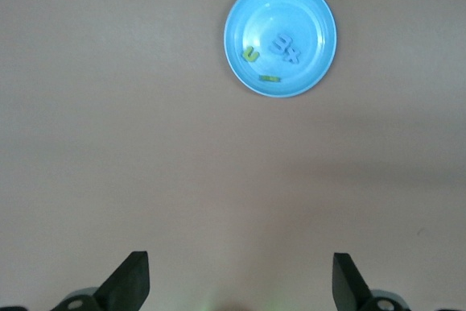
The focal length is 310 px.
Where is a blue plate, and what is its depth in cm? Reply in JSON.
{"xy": [279, 35], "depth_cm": 56.7}
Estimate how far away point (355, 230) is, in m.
0.670
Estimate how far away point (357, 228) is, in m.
0.668
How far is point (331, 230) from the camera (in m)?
0.671
